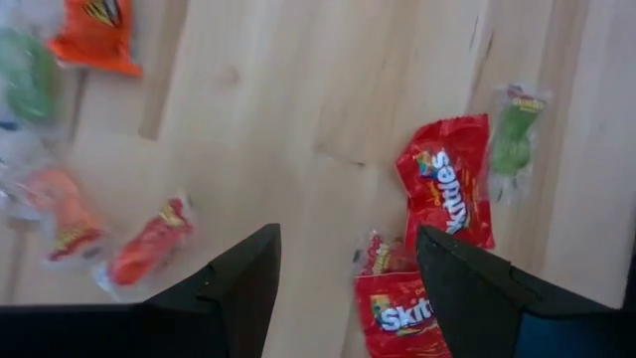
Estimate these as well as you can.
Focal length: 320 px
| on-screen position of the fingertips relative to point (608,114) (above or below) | below |
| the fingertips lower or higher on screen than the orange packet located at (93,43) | lower |
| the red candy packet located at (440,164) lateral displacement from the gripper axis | right 2.3 in |
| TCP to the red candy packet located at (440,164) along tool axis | 3.2 in |
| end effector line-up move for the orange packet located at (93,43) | left 5.0 in, up 2.6 in |
